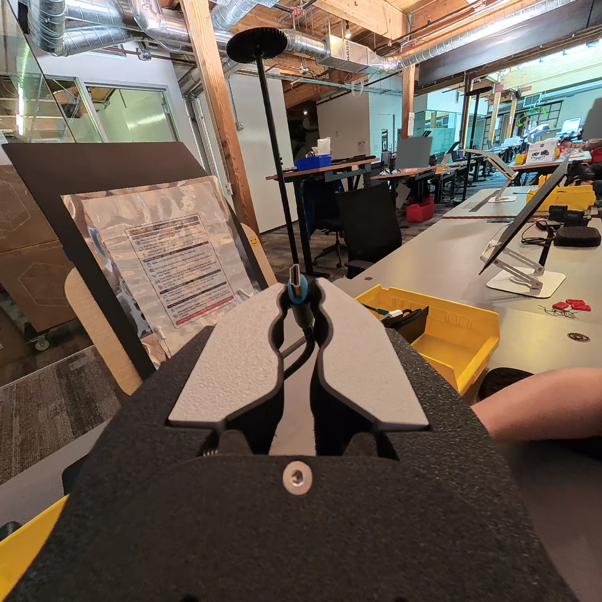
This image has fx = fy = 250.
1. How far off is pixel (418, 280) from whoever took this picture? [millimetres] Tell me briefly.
The distance between the lens and pixel (418, 280) is 1009 mm.
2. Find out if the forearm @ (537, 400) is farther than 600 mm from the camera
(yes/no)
No.
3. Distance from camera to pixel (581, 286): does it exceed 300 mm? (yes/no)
Yes.
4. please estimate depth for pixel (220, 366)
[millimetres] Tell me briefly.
In camera coordinates, pixel (220, 366) has a depth of 78 mm.
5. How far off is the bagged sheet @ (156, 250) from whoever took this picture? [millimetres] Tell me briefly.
Measured from the camera, the bagged sheet @ (156, 250) is 425 mm away.
